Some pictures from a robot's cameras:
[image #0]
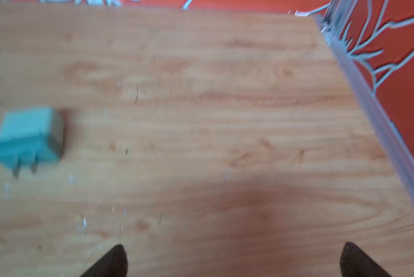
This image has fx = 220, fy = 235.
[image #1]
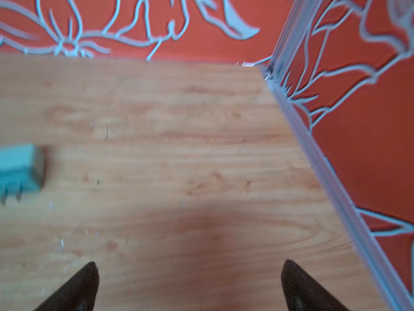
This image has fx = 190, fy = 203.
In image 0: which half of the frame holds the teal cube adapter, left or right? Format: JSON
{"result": "left"}
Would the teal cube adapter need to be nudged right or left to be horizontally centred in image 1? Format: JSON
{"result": "right"}
